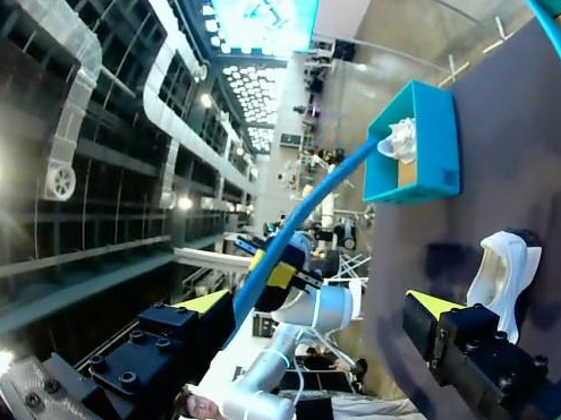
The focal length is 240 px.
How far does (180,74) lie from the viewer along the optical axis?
5046 mm

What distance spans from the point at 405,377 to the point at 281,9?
188.4 centimetres

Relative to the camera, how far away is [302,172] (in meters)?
6.97

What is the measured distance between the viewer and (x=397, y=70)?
2.44 metres

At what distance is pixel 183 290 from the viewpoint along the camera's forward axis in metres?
6.46

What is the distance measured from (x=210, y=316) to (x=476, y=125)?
63.4 cm

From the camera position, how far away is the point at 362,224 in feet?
11.00

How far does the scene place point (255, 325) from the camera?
501.1 centimetres

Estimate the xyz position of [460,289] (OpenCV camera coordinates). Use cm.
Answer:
(41.5, 19.3, 42.1)

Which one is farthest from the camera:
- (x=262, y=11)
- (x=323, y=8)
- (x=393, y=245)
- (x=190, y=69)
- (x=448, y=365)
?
(x=190, y=69)

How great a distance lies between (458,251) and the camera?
0.46 metres

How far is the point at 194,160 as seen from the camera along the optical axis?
21.883 ft

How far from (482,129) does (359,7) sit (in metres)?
5.56

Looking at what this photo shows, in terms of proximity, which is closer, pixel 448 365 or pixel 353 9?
pixel 448 365

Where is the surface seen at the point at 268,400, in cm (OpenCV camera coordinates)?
(-5.3, 46.2, 44.7)

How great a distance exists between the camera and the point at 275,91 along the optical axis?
6.91 meters

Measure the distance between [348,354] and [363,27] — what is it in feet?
21.43

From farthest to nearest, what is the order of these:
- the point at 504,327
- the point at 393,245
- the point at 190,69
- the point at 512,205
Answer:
the point at 190,69, the point at 393,245, the point at 512,205, the point at 504,327

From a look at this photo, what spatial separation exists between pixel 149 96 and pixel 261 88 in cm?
388.1

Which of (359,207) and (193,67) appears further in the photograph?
(193,67)

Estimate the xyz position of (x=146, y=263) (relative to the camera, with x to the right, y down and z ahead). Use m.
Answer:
(-3.165, 1.212, 4.858)

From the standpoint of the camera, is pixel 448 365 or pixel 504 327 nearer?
pixel 448 365

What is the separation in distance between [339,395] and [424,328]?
2.89 meters
